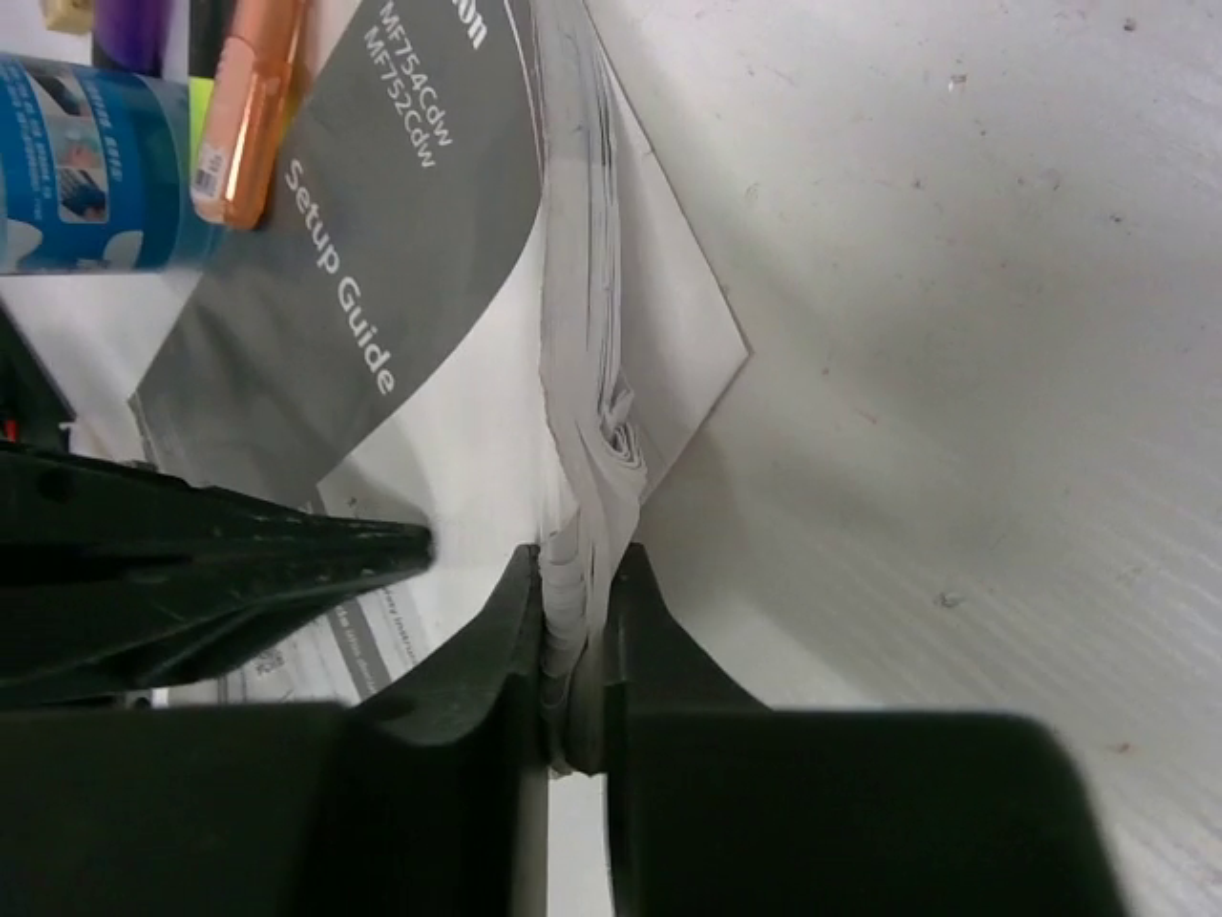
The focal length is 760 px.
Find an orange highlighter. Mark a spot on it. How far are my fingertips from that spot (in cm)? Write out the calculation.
Where the fingertips would meet: pixel (588, 562), depth ≈ 14.9 cm
Orange highlighter: pixel (235, 163), depth ≈ 20.3 cm
Forward = object depth − fingertip depth = 20.3 − 14.9 = 5.4 cm
Right of the fingertips ≈ -9.8 cm
Down from the fingertips ≈ -10.1 cm
Distance = √(forward² + right² + down²) = √(5.4² + (-9.8)² + (-10.1)²) = 15.1 cm
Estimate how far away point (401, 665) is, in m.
0.230
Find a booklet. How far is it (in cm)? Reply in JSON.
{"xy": [472, 266], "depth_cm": 17.5}
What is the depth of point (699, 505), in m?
0.152
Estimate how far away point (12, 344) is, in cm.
42.3
